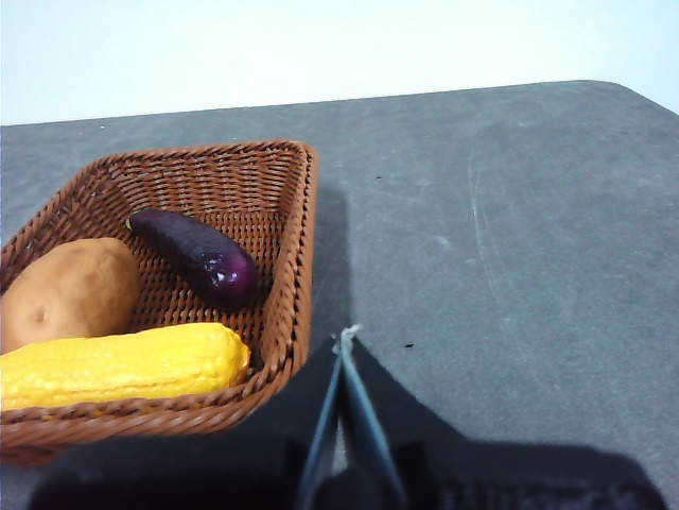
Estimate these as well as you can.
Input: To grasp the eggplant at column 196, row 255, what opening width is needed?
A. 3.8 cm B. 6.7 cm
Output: A
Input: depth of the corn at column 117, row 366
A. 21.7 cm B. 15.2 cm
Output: A
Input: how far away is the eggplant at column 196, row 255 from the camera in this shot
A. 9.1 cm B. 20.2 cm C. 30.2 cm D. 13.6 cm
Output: C
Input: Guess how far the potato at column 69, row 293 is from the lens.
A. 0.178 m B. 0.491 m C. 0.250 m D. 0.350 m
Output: C
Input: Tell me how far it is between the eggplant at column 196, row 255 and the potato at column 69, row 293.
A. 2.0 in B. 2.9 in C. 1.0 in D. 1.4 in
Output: B
